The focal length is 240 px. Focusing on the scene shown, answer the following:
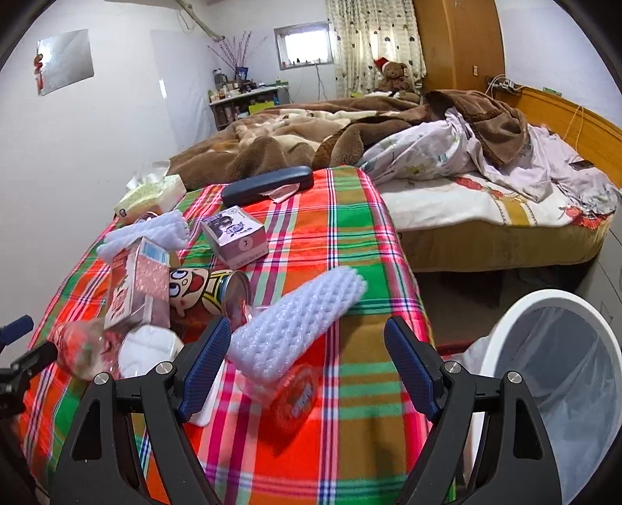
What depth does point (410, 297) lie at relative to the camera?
185mm

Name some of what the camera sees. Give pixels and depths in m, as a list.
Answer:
- bin [501,330]: 0.132 m
- small jelly cup [287,392]: 0.112 m
- white foam sleeve [295,326]: 0.129 m

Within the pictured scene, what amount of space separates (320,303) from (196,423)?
0.13 meters

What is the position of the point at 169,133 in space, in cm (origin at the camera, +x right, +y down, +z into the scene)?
(-100.1, -91.8, 139.5)

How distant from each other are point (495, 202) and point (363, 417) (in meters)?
0.61

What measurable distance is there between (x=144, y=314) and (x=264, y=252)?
142 mm

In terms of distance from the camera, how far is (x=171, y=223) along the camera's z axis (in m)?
0.18

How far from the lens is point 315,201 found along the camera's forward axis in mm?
325

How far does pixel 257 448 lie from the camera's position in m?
0.11

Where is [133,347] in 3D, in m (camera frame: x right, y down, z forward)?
(-0.107, 0.056, 0.114)

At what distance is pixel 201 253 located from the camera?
0.898ft

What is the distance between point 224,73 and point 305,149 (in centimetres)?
227.3

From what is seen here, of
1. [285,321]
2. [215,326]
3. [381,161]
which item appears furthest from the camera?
[381,161]

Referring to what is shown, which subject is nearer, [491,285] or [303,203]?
[303,203]

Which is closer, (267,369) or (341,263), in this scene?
(267,369)

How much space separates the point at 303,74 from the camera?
1935 mm

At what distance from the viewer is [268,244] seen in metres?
0.25

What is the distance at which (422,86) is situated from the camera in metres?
1.74
